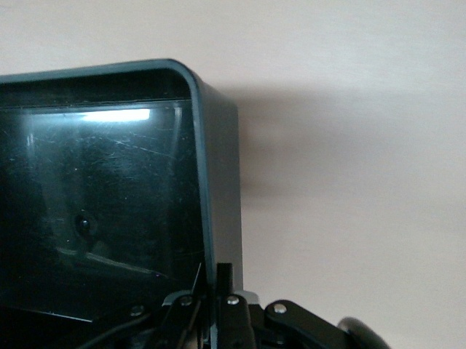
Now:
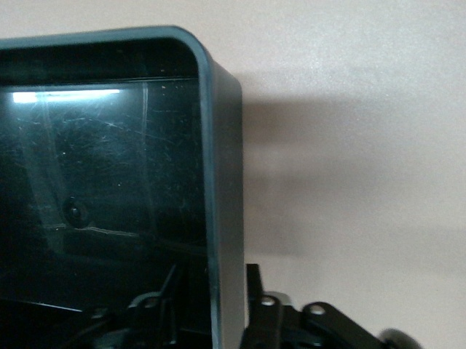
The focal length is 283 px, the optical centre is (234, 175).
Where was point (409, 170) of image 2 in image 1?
[454, 227]
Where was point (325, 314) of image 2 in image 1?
on the gripper
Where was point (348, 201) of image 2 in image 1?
[409, 243]
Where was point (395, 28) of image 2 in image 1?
[455, 139]
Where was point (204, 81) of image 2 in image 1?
moved
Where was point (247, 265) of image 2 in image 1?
on the gripper
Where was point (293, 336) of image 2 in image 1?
on the gripper
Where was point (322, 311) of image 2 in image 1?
on the gripper
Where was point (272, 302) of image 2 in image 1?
on the gripper
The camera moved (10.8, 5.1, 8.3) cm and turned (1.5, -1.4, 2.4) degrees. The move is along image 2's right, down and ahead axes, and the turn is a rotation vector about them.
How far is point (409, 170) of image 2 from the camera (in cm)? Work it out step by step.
In image 1: (454, 227)
Lens distortion: small
Without the rotation = (454, 227) rotated by (-1.5, 1.4, -2.4) degrees = (469, 226)
Shift in x = 469 - 409 = 60 px
Pixels from centre = 469 - 234 = 235 px
Depth = (focal length · move right - pixels from centre · move ahead) / shift = (283 · 10.8 - 235 · 8.3) / 60 = (3056.4 - 1950.5) / 60 = 1105.9 / 60 = 18.4 cm
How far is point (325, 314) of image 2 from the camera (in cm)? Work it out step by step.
In image 1: it moves with the camera, so can't triangulate
Estimated depth ≈ 10.4 cm
